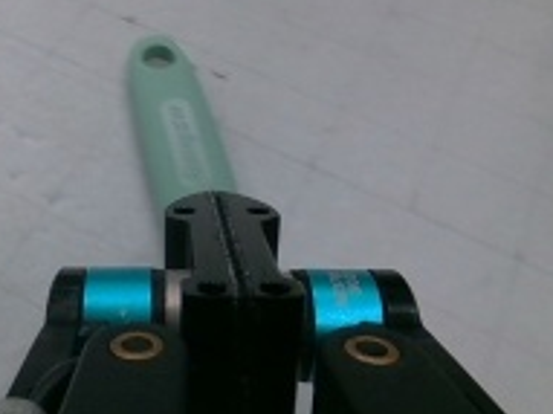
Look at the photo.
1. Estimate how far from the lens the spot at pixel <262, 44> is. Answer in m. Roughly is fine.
0.17m
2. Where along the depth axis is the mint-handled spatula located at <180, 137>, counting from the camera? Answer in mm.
143mm
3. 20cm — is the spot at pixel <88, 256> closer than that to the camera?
yes
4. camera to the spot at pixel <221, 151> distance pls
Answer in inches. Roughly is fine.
6in
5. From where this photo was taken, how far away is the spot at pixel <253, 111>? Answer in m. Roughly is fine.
0.16m
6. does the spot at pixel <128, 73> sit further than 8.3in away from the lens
no
